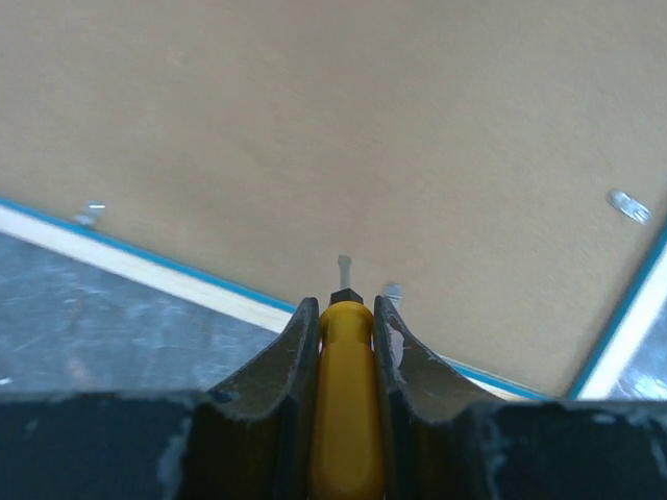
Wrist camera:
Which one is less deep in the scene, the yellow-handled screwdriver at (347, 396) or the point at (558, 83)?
The yellow-handled screwdriver at (347, 396).
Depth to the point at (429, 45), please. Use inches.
8.5 in.
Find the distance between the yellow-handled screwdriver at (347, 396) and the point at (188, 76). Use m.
0.198 m.
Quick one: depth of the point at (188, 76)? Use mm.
235 mm.
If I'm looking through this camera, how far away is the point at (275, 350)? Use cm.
9.9 cm.
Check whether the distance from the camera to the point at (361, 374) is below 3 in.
No.
